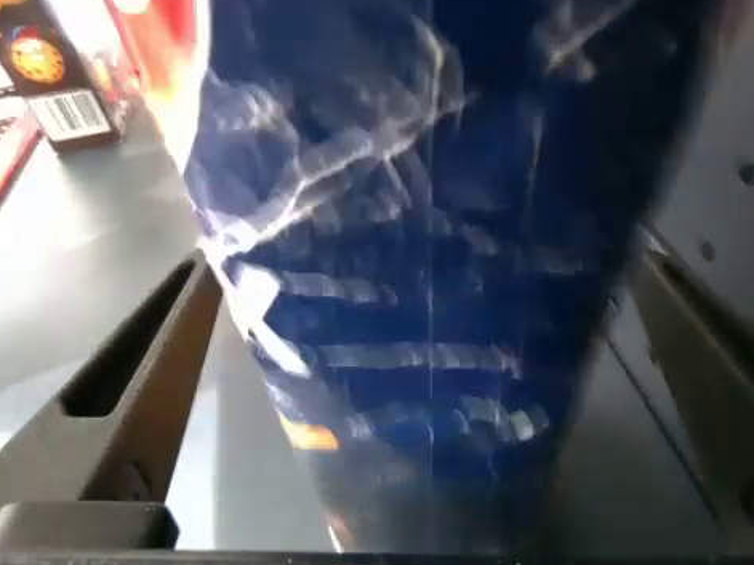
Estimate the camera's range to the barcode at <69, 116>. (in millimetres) 334
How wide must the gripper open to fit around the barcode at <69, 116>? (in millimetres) 28
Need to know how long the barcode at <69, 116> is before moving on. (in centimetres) 4.1
